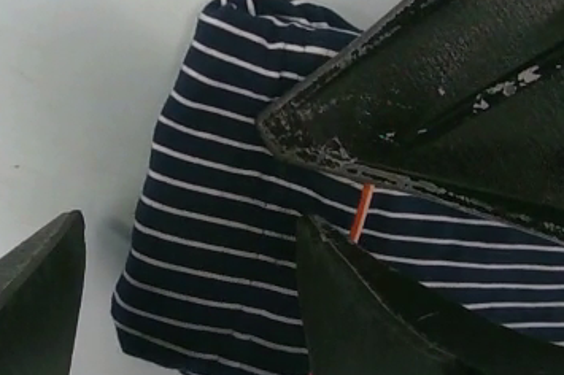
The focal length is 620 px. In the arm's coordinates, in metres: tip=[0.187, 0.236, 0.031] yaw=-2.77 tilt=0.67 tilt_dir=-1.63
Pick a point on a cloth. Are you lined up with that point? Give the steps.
Cloth: pixel (205, 301)
Where the gripper would land, going straight down: (179, 214)
Error right in the image: about 0.006 m
Error up in the image: about -0.024 m
Image right, in the arm's axes = (cos(yaw), sin(yaw)) = (cos(-2.77), sin(-2.77)) = (-0.932, -0.363)
Image up, in the arm's axes = (-sin(yaw), cos(yaw)) = (0.363, -0.932)
Move = error right * image right + error up * image up = 0.006 * (-0.932, -0.363) + (-0.024) * (0.363, -0.932) = (-0.014, 0.020) m
Goal = tip + move = (0.187, 0.236) + (-0.014, 0.020) = (0.173, 0.256) m
Length of the move = sqrt((-0.014)^2 + 0.020^2) = 0.024 m
Lined up (within 0.02 m)? 0.024 >= 0.02, so no
